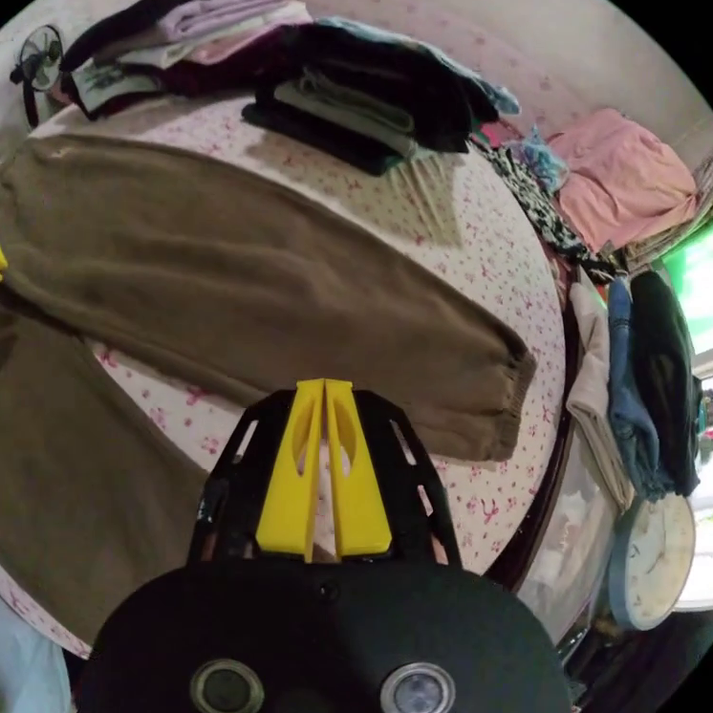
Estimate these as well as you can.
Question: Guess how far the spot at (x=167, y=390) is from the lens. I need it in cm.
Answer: approximately 18.6 cm

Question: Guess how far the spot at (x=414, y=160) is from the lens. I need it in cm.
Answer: approximately 42.5 cm

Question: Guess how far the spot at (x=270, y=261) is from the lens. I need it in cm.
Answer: approximately 23.9 cm

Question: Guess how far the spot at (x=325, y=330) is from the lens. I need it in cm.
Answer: approximately 23.6 cm

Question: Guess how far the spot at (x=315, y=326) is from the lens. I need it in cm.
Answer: approximately 23.4 cm

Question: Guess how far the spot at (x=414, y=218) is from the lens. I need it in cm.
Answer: approximately 35.7 cm

